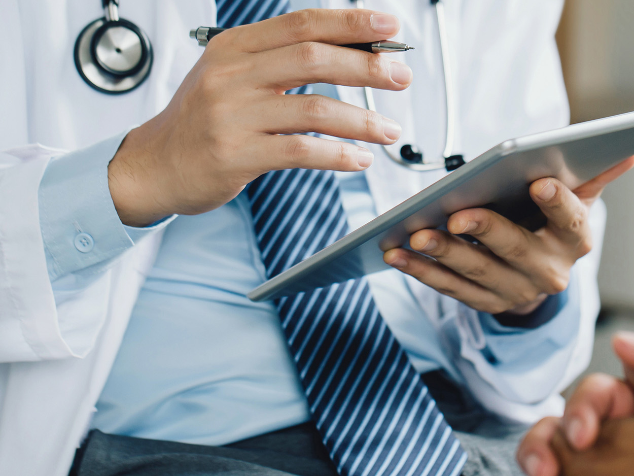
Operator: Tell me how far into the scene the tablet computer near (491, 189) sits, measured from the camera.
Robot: around 63 cm
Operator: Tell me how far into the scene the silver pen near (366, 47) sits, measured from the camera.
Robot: around 63 cm
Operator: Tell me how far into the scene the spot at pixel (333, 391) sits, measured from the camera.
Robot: around 74 cm
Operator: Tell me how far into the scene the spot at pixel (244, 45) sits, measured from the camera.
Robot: around 63 cm
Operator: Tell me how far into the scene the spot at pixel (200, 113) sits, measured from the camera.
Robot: around 63 cm
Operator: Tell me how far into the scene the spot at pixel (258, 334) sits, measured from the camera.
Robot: around 77 cm
